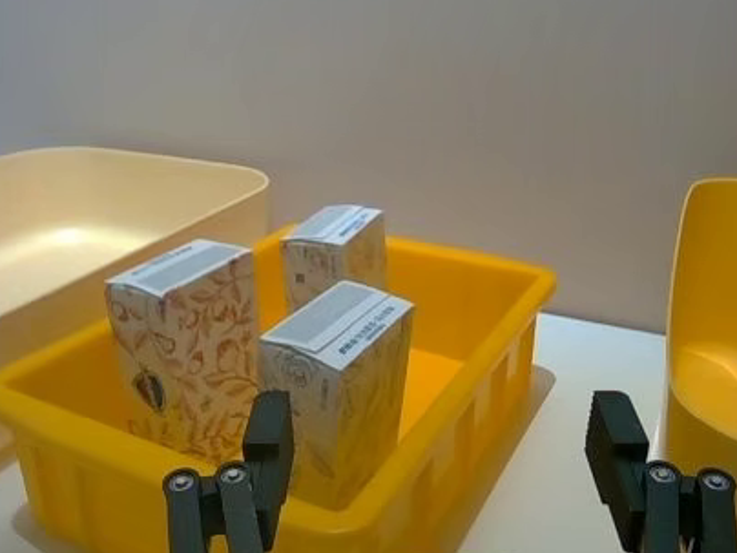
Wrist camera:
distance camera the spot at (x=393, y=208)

Depth: 54.6 centimetres.

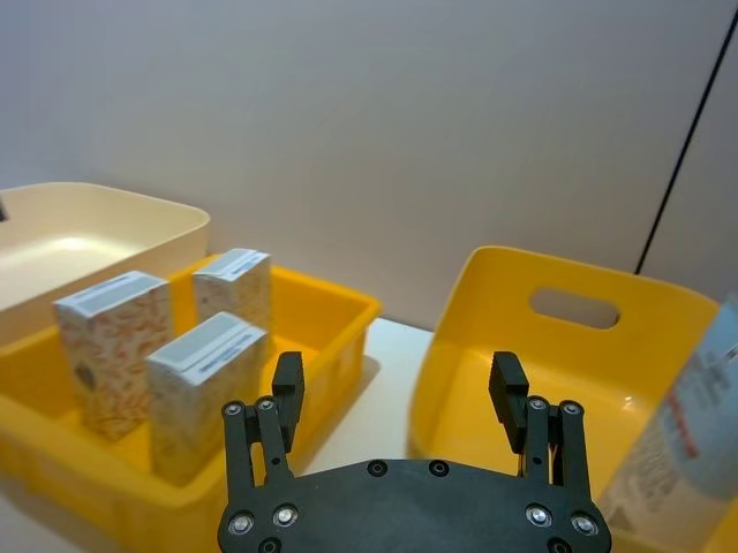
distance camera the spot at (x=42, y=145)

Depth: 60.2 centimetres.

